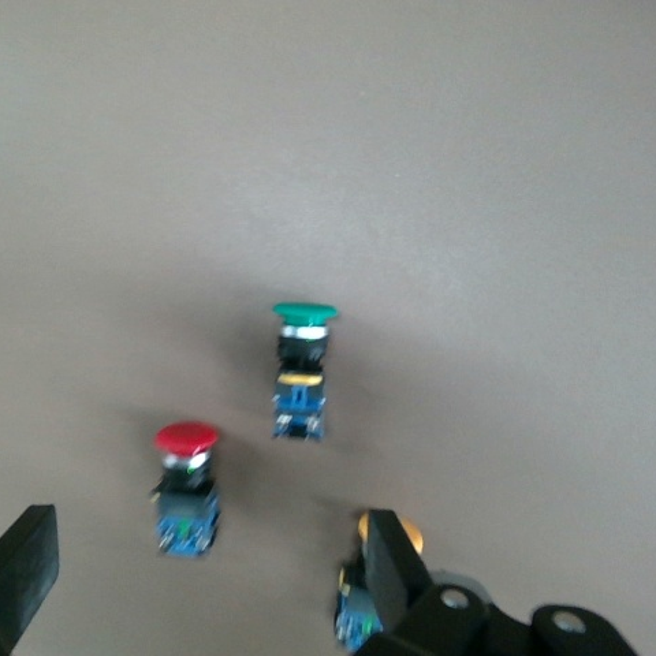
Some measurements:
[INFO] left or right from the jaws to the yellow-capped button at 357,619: Right.
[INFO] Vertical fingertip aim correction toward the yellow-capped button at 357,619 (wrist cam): Down.
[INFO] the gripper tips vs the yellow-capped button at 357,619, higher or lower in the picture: Higher.
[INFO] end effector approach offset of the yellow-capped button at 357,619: 14.1 centimetres.
